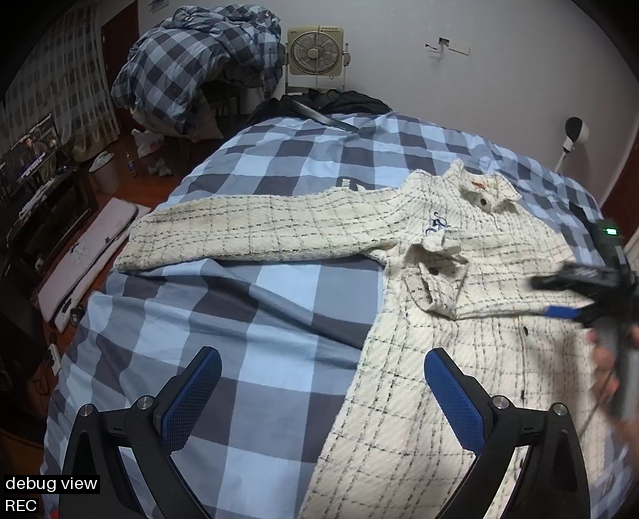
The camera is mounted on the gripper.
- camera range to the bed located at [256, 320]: 28.2 cm.
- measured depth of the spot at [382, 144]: 57.7 cm.
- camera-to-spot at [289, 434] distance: 21.2 cm.
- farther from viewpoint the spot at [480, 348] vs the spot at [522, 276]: The spot at [522, 276].
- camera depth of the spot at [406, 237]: 35.0 cm.
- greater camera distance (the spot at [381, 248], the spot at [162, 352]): The spot at [381, 248].
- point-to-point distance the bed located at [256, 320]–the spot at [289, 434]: 13.7 cm.
